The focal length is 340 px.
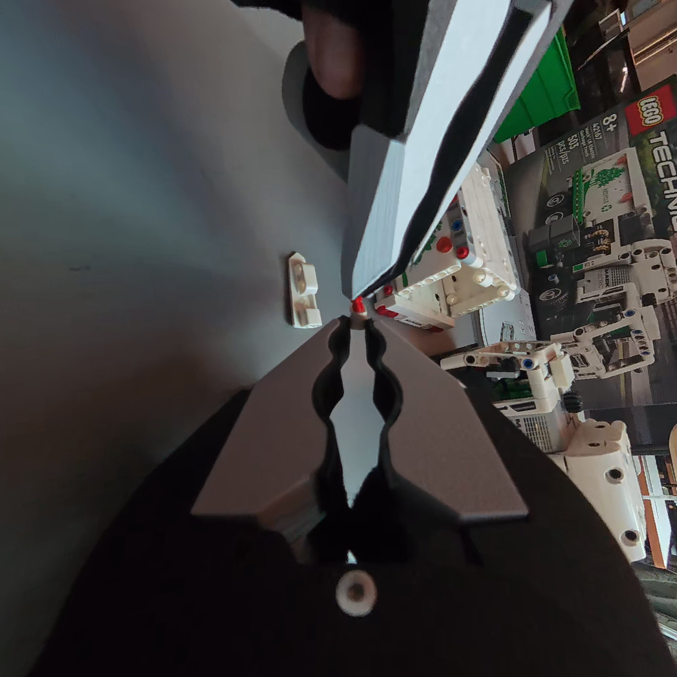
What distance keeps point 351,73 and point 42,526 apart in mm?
139

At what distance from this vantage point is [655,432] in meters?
1.00

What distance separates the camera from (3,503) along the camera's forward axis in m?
0.09

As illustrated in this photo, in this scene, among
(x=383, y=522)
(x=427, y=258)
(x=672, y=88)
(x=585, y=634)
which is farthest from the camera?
(x=672, y=88)

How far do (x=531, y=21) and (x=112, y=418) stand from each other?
0.16 metres

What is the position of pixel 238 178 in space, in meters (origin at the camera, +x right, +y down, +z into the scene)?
(-0.043, -0.071, 0.161)

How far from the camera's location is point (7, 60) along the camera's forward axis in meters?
0.11

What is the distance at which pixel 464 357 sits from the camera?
0.20 m

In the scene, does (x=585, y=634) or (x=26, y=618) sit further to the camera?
(x=26, y=618)

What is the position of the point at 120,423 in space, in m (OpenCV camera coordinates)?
(-0.065, 0.027, 0.107)

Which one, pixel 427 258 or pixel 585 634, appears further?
pixel 427 258

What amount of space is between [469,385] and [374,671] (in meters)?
0.18

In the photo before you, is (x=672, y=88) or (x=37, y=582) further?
(x=672, y=88)

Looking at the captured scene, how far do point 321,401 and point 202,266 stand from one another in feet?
0.26

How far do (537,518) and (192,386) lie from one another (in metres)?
0.11

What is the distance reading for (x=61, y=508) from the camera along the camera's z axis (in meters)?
0.09

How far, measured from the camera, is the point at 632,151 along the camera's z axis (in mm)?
382

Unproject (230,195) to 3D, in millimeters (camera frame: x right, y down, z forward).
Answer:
(-46, -61, 155)

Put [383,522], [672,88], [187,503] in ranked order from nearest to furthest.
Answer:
[187,503], [383,522], [672,88]

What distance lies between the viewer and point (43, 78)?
0.12 m

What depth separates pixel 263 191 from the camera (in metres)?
0.17

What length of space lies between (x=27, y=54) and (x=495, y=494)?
7.04 inches

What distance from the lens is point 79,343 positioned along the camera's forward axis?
10.6 cm
